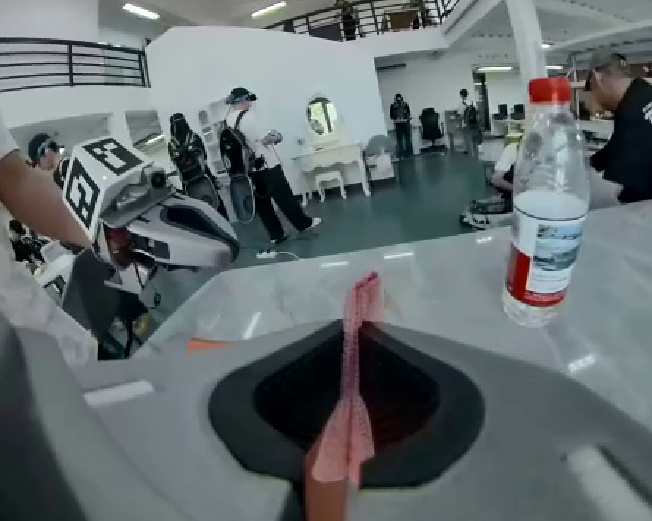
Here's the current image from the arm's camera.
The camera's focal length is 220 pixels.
[request] please estimate depth for the spot at pixel [327, 98]
No need to be exact.
[reply] 2.6 m.
[request] How far does the spot at pixel [216, 90] lie from the point of view of this shot? No need to be exact.
[reply] 2.5 m.
[request] How far does the camera sit from the spot at pixel [345, 19]? No need to be exact.
[reply] 2.7 m.
[request] Which is nearer in depth, the spot at pixel [418, 233] or the spot at pixel [279, 72]?
[reply] The spot at pixel [418, 233].
[request] Say which is more distant from the camera: the spot at pixel [260, 60] or the spot at pixel [264, 360].
[reply] The spot at pixel [260, 60].
[request] How far from the spot at pixel [345, 19] is the spot at pixel [279, 72]? No need to be exact.
[reply] 2.2 m.
